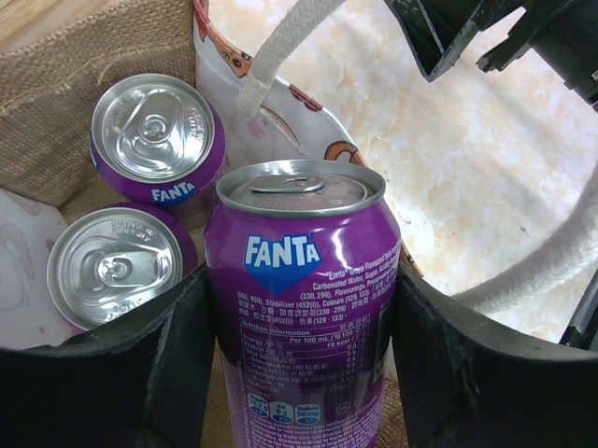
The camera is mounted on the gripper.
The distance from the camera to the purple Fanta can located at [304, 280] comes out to 9.7 centimetres.
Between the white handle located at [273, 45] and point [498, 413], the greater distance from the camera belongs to the white handle located at [273, 45].
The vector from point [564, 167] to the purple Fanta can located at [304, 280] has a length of 37.9 centimetres.
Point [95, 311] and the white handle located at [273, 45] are 12.6 centimetres apart.
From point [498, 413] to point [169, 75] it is 18.4 centimetres.
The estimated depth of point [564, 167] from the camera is 36.2 centimetres.
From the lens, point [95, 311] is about 15.0 centimetres away.
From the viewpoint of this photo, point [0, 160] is 16.2 centimetres away.
